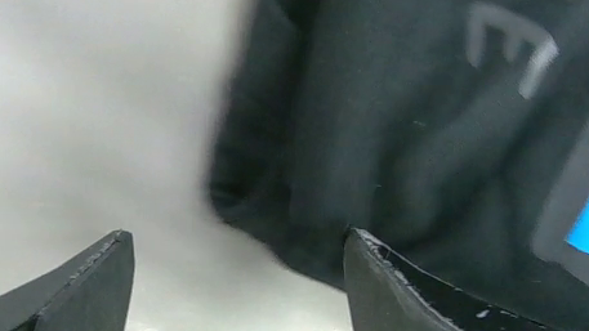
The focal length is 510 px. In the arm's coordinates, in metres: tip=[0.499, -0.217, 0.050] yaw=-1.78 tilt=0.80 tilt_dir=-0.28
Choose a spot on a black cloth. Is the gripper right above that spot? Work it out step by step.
Black cloth: pixel (383, 120)
Spot straight below the gripper: (232, 230)
Gap right in the image ≈ 0.048 m
Gap up in the image ≈ 0.037 m
Image right, in the arm's axes = (cos(yaw), sin(yaw)) = (cos(-1.78), sin(-1.78)) = (-0.208, -0.978)
Image up, in the arm's axes = (-sin(yaw), cos(yaw)) = (0.978, -0.208)
Move = gap right × image right + gap up × image up = 0.048 × (-0.208, -0.978) + 0.037 × (0.978, -0.208) = (0.026, -0.055) m
New position = tip + move = (0.499, -0.217) + (0.026, -0.055) = (0.525, -0.272) m
Length of the move = √(0.026² + (-0.055)²) = 0.061 m
Lined up (within 0.02 m)? 0.061 ≥ 0.02, so no
